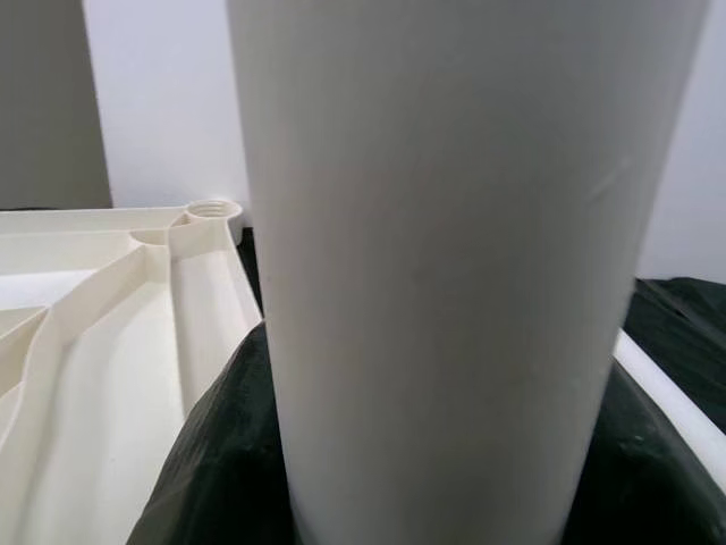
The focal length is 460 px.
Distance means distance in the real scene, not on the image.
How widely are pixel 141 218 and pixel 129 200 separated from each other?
21 mm

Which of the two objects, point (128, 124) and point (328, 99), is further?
point (128, 124)

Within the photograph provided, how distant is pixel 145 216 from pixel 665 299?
0.587 meters

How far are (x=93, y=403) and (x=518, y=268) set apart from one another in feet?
1.015

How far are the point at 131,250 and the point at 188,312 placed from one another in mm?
141

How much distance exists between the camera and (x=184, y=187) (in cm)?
47.7

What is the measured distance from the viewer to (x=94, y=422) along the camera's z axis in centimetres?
27.3

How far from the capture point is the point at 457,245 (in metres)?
0.051

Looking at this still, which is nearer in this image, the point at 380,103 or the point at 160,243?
the point at 380,103

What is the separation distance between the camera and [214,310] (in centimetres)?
40.1

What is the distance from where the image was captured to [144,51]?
1.447ft

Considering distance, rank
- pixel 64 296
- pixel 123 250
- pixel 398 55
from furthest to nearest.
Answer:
pixel 123 250 → pixel 64 296 → pixel 398 55

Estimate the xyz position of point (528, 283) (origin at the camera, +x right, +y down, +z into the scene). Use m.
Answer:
(0.019, 0.002, 0.053)

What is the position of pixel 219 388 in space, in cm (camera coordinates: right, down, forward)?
(-2.0, 1.7, 6.5)

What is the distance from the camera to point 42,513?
0.215m

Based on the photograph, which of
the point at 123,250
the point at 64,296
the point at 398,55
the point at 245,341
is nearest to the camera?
the point at 398,55

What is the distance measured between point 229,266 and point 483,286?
0.466 metres

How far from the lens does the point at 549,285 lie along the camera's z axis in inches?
2.10

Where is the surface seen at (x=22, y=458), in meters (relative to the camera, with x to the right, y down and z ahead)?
(-0.167, 0.094, 0.228)

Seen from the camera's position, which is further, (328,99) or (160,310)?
(160,310)

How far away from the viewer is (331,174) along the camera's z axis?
51 millimetres

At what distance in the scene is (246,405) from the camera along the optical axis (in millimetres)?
61

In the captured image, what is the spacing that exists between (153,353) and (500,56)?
13.96 inches
